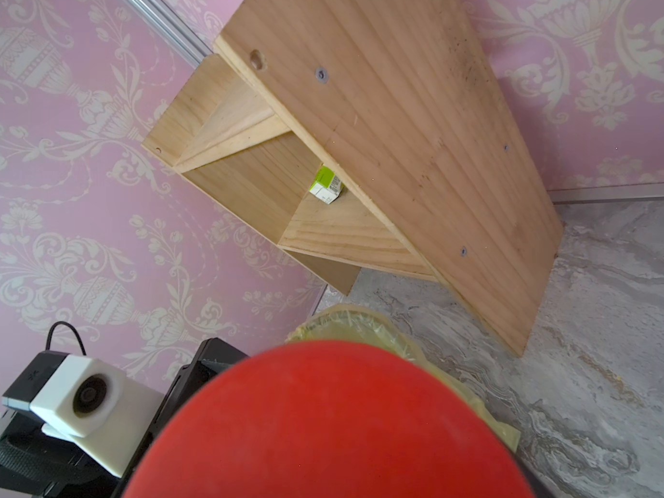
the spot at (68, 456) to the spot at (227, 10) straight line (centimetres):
62.5
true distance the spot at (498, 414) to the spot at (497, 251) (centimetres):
20.9
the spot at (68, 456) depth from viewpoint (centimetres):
24.7
